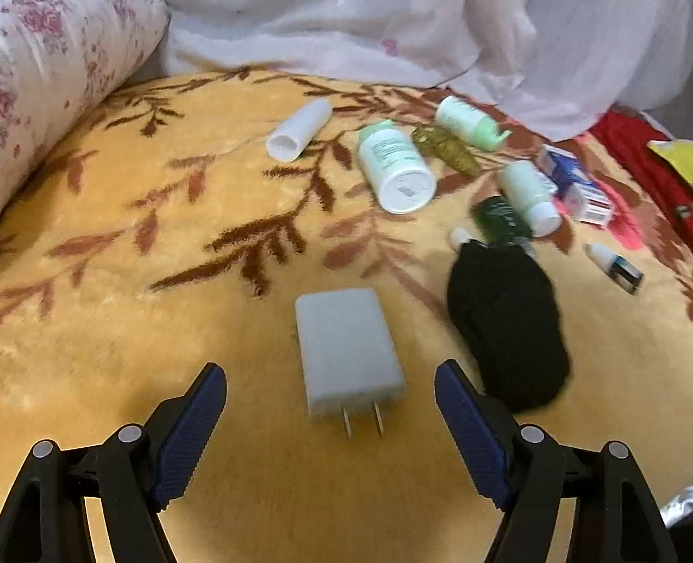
estimated depth of the spot at (169, 476): 6.2 cm
the spot at (135, 363) distance from lens: 12.6 cm
the spot at (70, 156) depth beyond the spot at (216, 377): 14.7 cm
depth at the spot at (117, 367): 12.2 cm
Euclidean the spot at (216, 377)–the spot at (169, 476): 4.1 cm
the spot at (569, 107) observed depth: 42.3 cm
the spot at (293, 13) distance from viewpoint: 40.9 cm
